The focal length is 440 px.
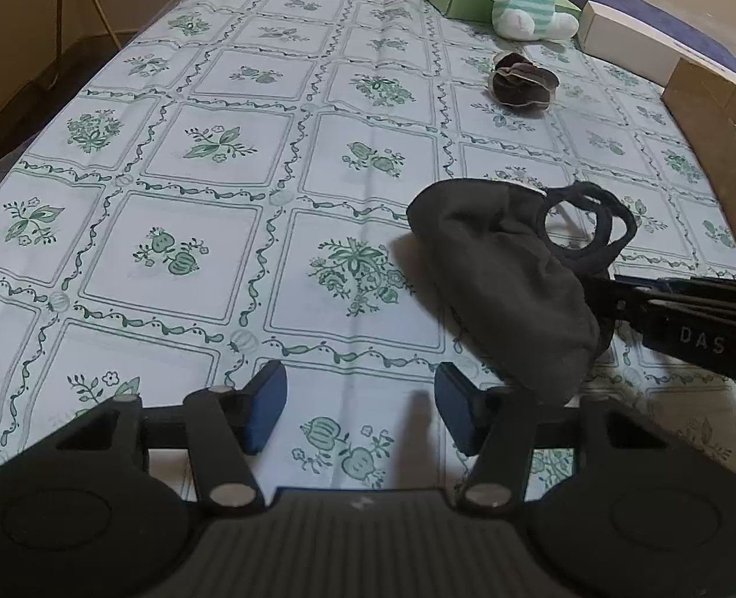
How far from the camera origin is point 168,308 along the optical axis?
0.629 ft

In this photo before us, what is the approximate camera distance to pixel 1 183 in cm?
20.5

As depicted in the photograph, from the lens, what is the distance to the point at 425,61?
0.346 metres

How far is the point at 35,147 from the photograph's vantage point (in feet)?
0.742

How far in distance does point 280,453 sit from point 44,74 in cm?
158.5

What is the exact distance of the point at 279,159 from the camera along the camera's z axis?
0.251m

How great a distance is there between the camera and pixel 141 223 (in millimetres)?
214

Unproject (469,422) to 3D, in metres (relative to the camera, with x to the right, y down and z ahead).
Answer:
(0.026, 0.033, 0.109)

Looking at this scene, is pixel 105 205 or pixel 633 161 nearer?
pixel 105 205

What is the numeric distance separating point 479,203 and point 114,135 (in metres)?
0.238

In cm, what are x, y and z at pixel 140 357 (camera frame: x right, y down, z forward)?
(-10.2, 2.8, 17.7)

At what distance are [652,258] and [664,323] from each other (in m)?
0.134

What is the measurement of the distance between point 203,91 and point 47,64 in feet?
4.496

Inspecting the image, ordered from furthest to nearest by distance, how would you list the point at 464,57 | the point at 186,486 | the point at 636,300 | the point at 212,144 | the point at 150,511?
1. the point at 464,57
2. the point at 212,144
3. the point at 636,300
4. the point at 186,486
5. the point at 150,511

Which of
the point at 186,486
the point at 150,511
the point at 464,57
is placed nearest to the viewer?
the point at 150,511

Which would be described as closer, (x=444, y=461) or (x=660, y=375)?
(x=444, y=461)

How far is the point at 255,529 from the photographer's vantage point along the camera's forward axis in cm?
5.5

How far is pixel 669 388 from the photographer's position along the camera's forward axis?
0.659 feet

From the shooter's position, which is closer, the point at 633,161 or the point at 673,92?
the point at 633,161

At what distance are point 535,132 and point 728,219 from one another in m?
0.210

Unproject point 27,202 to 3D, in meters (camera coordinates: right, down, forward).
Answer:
(-0.211, -0.055, 0.205)

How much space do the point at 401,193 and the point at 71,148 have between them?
0.224 meters

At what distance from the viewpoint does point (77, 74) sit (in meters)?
1.137
